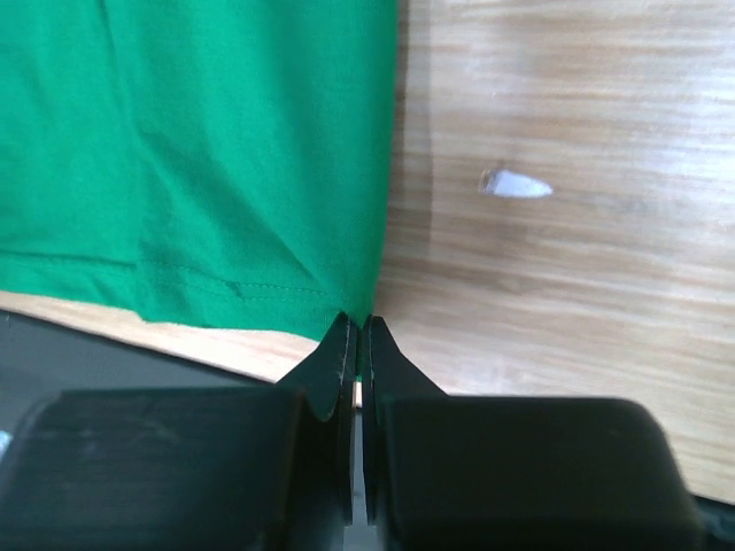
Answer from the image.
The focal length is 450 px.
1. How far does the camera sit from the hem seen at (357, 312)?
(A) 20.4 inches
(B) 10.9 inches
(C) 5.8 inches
(C)
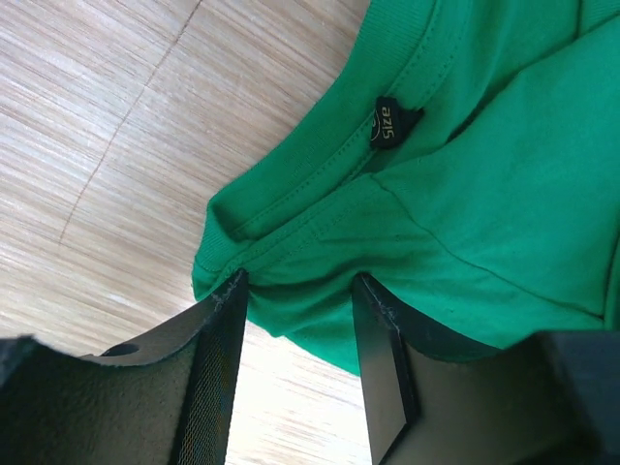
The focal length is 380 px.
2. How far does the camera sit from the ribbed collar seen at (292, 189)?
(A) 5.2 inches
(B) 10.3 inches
(A)
